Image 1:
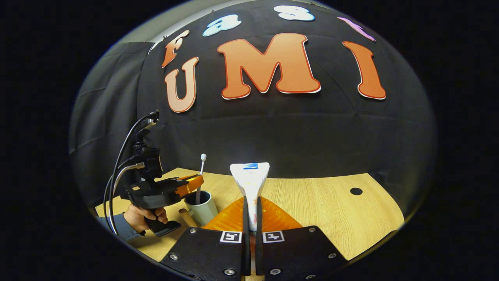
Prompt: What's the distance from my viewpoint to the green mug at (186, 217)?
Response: 8.2 inches

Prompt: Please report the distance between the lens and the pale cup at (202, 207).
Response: 9.4 inches

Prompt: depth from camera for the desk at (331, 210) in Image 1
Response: 9.9 inches

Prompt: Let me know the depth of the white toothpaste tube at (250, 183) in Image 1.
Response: 5.6 inches

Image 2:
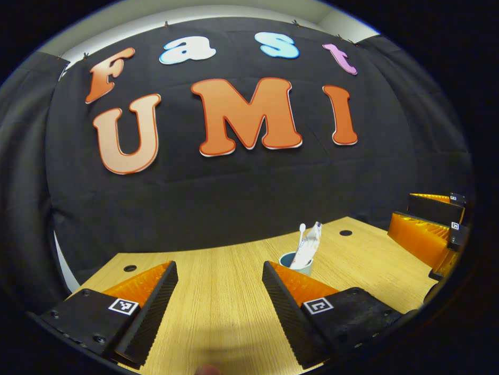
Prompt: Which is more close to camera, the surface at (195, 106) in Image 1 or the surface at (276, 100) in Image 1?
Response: the surface at (276, 100) in Image 1

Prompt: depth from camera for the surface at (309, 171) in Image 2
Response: 21.8 inches

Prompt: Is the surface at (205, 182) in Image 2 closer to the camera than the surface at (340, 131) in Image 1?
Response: no

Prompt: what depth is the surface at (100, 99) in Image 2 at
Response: 12.7 inches

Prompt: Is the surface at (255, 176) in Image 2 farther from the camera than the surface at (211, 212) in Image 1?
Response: yes

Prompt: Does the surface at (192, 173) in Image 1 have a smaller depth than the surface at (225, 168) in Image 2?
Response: no

